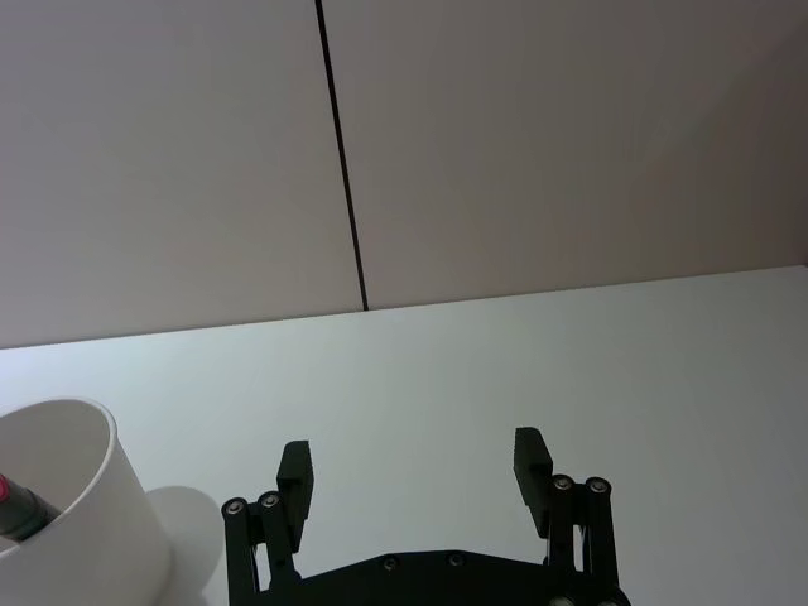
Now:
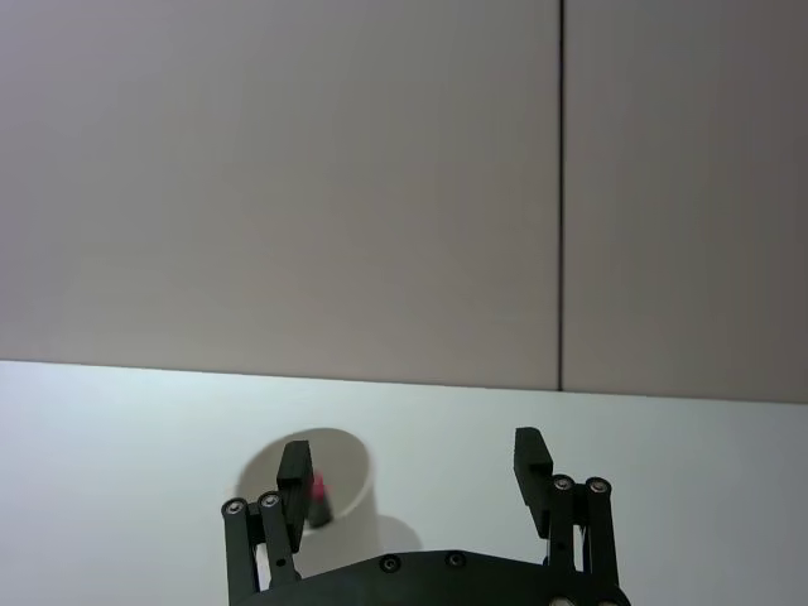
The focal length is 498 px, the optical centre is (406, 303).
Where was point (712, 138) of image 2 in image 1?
[537, 35]
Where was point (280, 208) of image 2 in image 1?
[61, 150]
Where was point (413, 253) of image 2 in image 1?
[239, 190]
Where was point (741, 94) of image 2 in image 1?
out of view
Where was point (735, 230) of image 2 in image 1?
[567, 134]
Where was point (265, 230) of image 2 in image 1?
[47, 180]
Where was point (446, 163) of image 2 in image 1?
[258, 79]
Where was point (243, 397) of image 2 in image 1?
[62, 385]
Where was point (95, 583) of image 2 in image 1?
out of view
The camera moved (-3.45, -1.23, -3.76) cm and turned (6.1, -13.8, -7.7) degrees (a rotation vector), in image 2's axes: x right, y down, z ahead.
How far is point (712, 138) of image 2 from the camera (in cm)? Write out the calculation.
Match in image 1: (537, 35)
Lens distortion: small
Without the rotation = (537, 35) rotated by (-6.1, 13.8, 7.7) degrees = (701, 105)
Shift in y = 105 − 138 = -33 px
Pixels from centre = 105 − 303 = -198 px
Depth = (focal length × move down − pixels from centre × move ahead) ÷ shift = (498 × (-1.23) − (-198) × (-3.76)) ÷ (-33) = (-612.54 − 744.48) ÷ (-33) = -1357.02 ÷ (-33) = 41.1 cm
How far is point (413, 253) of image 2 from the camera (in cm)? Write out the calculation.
Match in image 1: (239, 190)
Lens distortion: small
Without the rotation = (239, 190) rotated by (-6.1, 13.8, 7.7) degrees = (378, 236)
Shift in x = 378 − 413 = -35 px
Pixels from centre = 378 − 406 = -28 px
Depth = (focal length × move right − pixels from centre × move ahead) ÷ shift = (498 × (-3.45) − (-28) × (-3.76)) ÷ (-35) = (-1718.1 − 105.28) ÷ (-35) = -1823.38 ÷ (-35) = 52.1 cm
